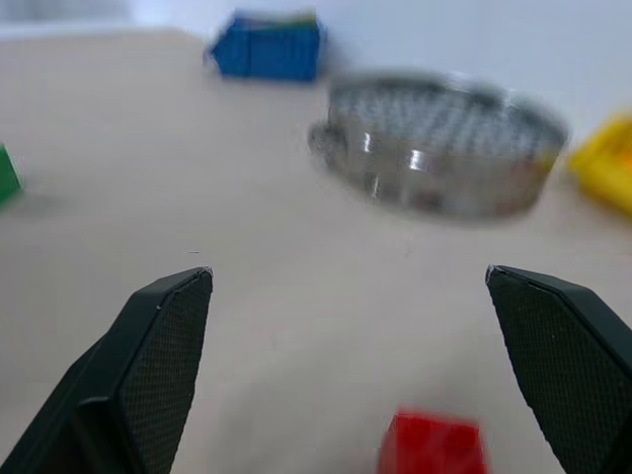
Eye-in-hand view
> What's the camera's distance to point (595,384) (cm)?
~6.5 cm
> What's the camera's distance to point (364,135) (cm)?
~32.7 cm
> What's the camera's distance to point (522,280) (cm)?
~8.8 cm
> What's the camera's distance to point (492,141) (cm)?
~36.5 cm
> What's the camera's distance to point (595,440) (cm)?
~6.6 cm
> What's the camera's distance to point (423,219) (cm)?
~32.0 cm
